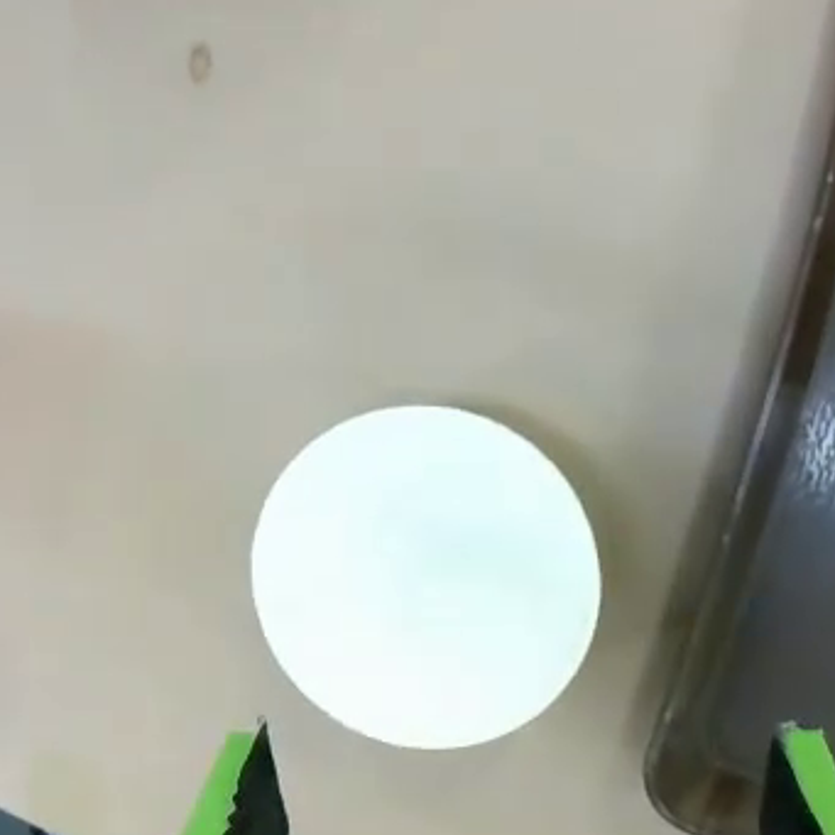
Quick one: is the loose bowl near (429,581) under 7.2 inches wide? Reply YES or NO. YES
